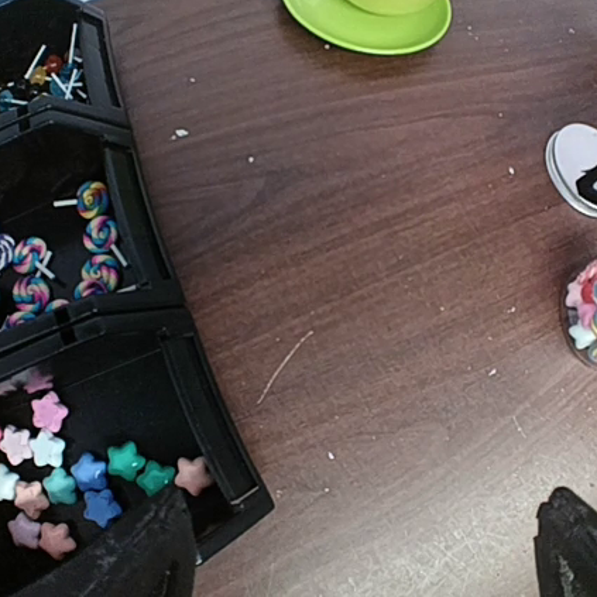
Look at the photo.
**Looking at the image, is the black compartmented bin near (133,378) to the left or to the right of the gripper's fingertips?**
left

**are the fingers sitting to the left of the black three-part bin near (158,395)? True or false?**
false

